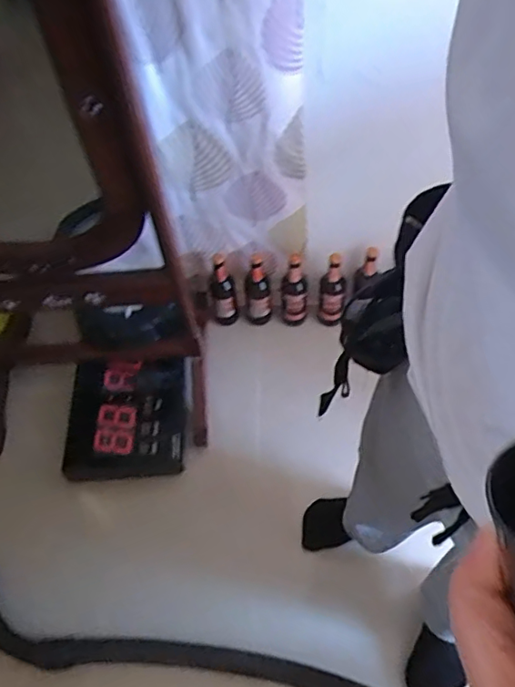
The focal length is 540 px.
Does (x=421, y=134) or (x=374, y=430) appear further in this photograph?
(x=421, y=134)

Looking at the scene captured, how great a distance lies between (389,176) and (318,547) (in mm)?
718

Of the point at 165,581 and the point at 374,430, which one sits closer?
the point at 374,430

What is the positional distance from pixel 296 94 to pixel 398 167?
28.0 centimetres

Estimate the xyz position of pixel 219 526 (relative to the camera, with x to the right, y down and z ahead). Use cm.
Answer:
(-7.1, 34.2, 100.5)

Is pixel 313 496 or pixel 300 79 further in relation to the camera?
pixel 313 496

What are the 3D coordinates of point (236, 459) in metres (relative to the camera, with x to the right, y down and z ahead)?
(-0.042, 0.229, 1.059)

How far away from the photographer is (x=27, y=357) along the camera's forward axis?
1045 mm

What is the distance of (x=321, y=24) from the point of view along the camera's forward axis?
0.806 meters

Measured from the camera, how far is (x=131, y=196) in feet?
3.029

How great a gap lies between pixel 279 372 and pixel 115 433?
0.365 meters

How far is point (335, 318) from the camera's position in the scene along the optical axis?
1240mm

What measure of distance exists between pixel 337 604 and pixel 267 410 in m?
0.383

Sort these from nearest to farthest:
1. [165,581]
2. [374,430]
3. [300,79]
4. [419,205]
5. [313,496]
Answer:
[419,205], [374,430], [300,79], [165,581], [313,496]

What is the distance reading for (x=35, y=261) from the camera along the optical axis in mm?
888

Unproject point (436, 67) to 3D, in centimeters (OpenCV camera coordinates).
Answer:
(32.5, -50.0, 97.4)

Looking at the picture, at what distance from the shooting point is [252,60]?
832 millimetres

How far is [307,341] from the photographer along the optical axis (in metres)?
1.205

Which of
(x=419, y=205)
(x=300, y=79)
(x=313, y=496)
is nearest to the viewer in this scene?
(x=419, y=205)

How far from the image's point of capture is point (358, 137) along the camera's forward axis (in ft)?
3.199

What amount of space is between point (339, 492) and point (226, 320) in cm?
45.9

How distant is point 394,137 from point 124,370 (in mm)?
696

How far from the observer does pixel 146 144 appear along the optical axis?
0.871 meters
